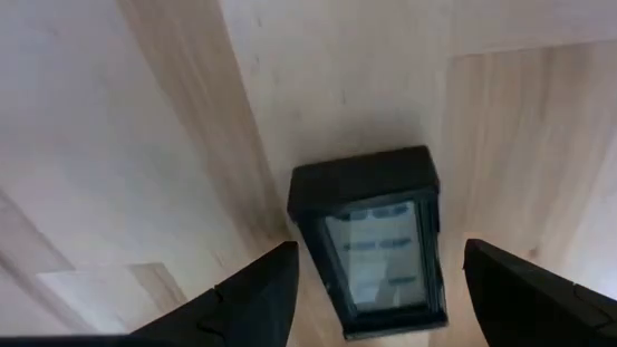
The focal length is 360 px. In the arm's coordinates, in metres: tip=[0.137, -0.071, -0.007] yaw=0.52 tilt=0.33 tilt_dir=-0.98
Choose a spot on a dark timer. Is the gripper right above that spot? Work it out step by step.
Dark timer: at (374, 239)
Spot straight below the gripper: (390, 258)
Error right in the image ≈ -0.005 m
Error up in the image ≈ 0.013 m
Image right, in the arm's axes = (cos(yaw), sin(yaw)) = (cos(0.52), sin(0.52)) = (0.868, 0.497)
Image up, in the arm's axes = (-sin(yaw), cos(yaw)) = (-0.497, 0.868)
Move = error right × image right + error up × image up = -0.005 × (0.868, 0.497) + 0.013 × (-0.497, 0.868) = (-0.011, 0.009) m
Target = tip + move = (0.137, -0.071) + (-0.011, 0.009) = (0.126, -0.062) m
Length of the move = √((-0.011)² + 0.009²) = 0.014 m
Lined up (within 0.02 m)? 0.014 < 0.02, so yes
